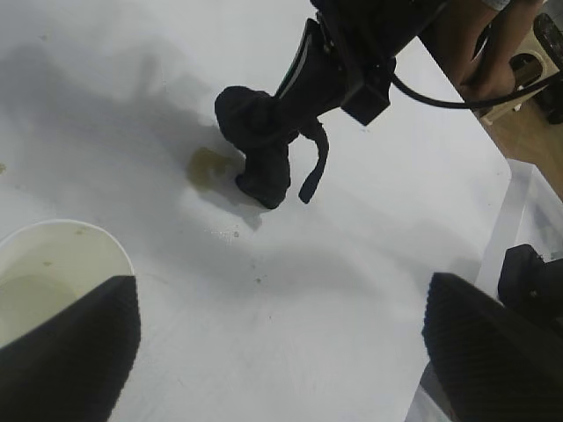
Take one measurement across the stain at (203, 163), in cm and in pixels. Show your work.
Real size ~ 2.7 cm
Edges: (193, 153), (216, 175)
Apparent size = sqrt((216 - 193)**2 + (175 - 153)**2) = 32 px
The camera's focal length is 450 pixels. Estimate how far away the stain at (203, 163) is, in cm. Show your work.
Depth = focal length * real size / apparent size = 450 * 2.7 / 32 = 38.0 cm
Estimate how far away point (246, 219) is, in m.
0.394
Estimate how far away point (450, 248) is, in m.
0.574
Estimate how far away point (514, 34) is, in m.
1.185
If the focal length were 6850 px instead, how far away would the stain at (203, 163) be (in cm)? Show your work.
Depth = focal length * real size / apparent size = 6850 * 2.7 / 32 = 578.0 cm
